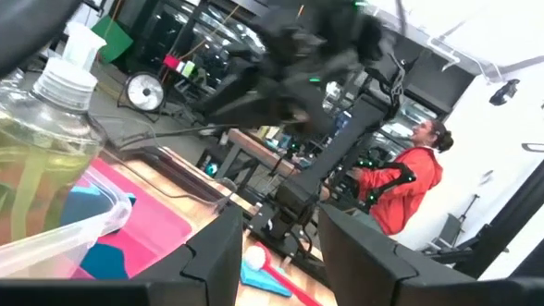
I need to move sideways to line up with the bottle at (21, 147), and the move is 14 centimetres left.
